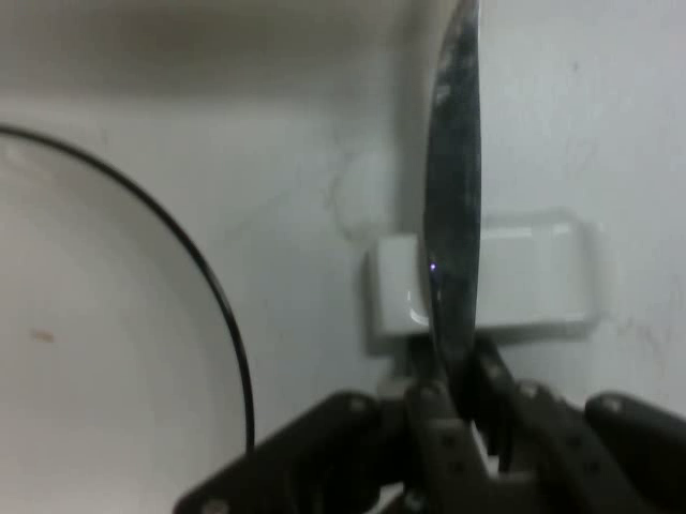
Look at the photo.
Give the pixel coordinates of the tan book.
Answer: not in view
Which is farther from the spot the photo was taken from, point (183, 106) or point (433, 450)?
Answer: point (183, 106)
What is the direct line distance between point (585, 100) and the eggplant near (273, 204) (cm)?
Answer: not in the image
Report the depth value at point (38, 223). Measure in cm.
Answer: approximately 20.7 cm
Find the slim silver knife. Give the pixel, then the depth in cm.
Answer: (452, 202), 17.7 cm
